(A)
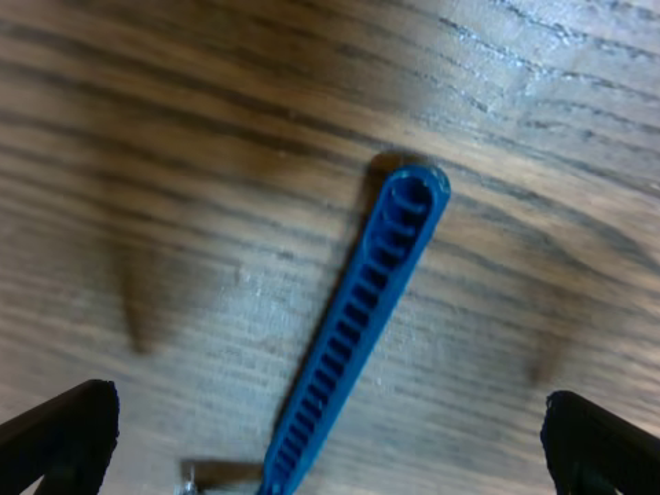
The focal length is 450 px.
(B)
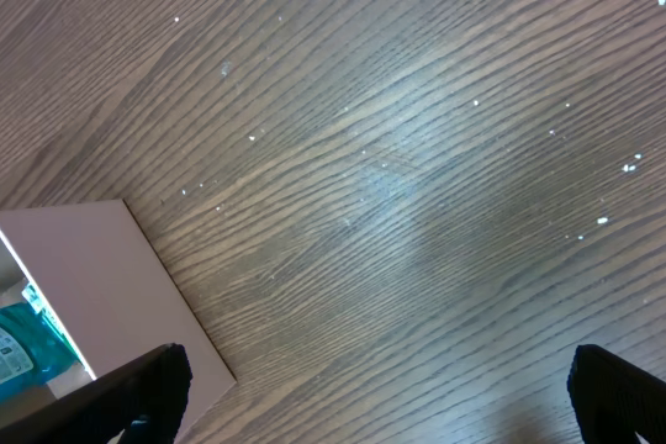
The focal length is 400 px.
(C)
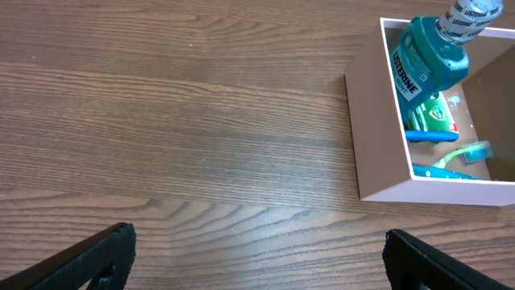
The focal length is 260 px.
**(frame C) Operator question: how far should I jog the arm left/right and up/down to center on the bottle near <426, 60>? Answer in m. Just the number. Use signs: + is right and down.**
[0.159, -0.038]

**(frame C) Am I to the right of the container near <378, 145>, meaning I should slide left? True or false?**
False.

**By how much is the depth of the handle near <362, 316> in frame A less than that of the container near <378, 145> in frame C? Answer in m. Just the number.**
0.184

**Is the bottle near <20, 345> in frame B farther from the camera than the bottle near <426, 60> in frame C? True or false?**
True.

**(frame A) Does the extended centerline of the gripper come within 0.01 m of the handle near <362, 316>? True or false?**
False.

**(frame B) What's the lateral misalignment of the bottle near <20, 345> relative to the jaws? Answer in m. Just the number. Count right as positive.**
-0.295

